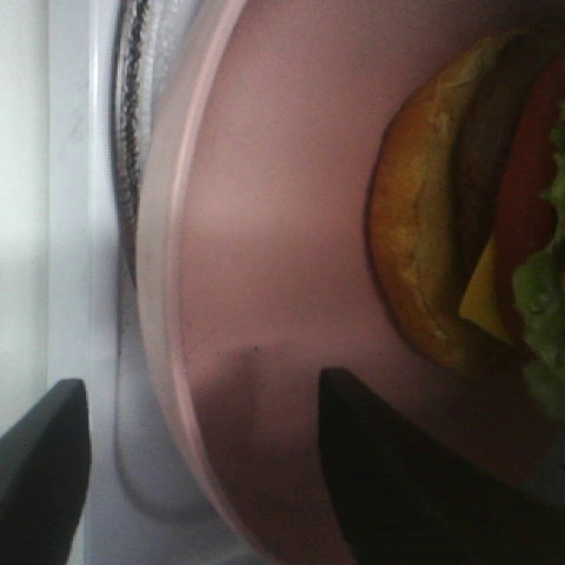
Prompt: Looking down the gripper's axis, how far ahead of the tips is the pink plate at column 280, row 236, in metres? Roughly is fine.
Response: 0.06 metres ahead.

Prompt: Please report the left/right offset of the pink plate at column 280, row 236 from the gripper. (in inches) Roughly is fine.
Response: 1 inch to the right to line up with the pink plate at column 280, row 236.

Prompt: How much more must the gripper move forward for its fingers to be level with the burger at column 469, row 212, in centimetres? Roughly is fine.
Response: 6 centimetres from the fingertips.

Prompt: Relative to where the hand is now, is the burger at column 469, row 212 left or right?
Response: The burger at column 469, row 212? right.

